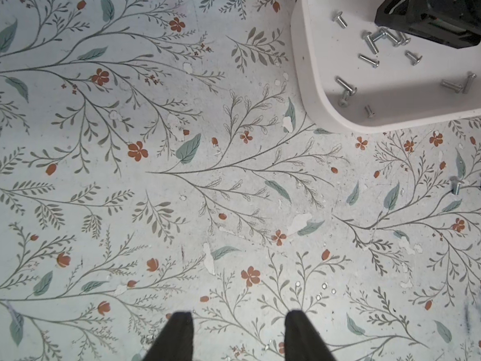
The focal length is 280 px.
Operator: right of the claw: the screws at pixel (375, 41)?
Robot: yes
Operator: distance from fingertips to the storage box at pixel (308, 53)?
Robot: 21.0 centimetres
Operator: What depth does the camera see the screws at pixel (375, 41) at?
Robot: 30.8 centimetres
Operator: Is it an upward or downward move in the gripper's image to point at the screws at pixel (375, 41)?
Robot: up
